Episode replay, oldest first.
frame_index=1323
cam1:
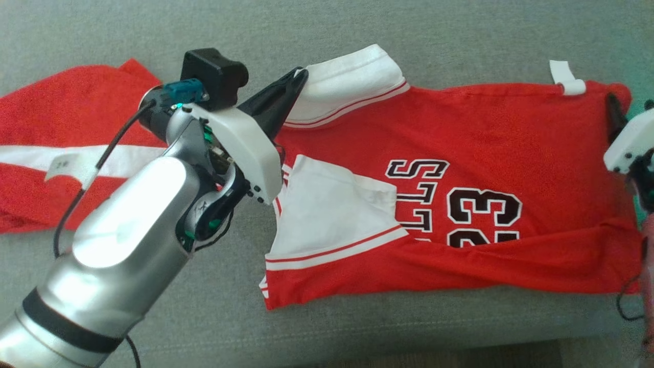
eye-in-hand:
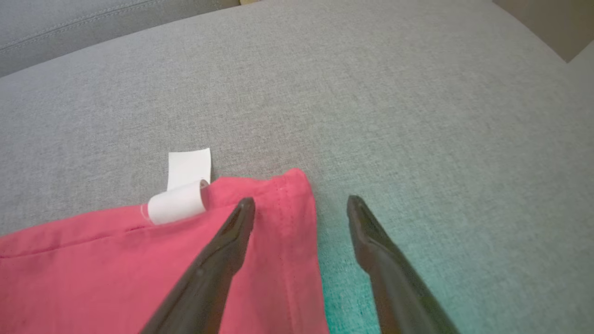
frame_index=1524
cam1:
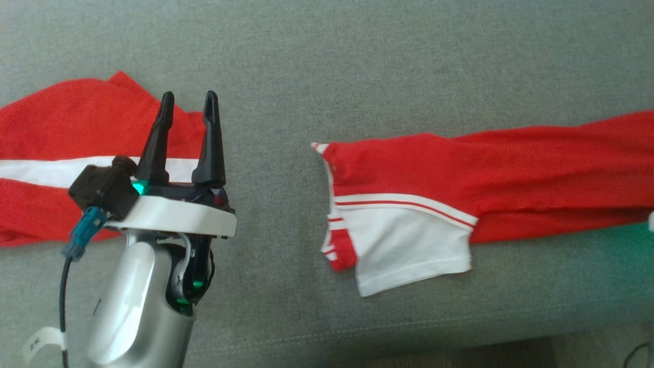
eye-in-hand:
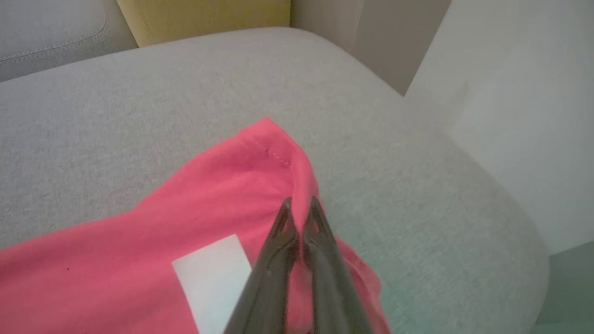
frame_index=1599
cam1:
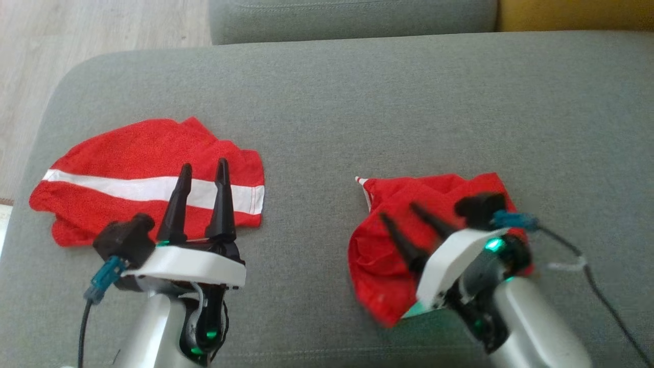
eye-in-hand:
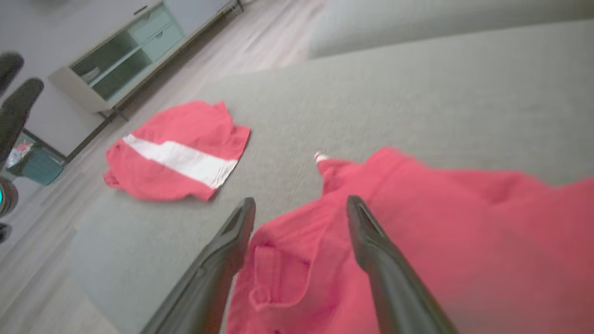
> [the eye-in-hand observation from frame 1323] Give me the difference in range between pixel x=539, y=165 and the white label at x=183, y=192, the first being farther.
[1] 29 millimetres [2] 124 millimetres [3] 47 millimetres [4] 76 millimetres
[1] 29 millimetres
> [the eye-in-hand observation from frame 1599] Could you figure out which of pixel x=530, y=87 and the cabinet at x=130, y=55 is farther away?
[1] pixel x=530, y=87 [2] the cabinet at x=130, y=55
[2] the cabinet at x=130, y=55
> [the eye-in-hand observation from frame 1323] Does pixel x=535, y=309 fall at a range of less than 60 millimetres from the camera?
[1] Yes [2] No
[2] No
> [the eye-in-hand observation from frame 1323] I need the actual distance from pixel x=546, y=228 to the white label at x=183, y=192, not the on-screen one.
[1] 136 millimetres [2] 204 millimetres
[2] 204 millimetres
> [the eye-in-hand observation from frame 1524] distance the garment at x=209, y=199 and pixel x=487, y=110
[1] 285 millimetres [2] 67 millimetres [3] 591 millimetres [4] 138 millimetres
[3] 591 millimetres
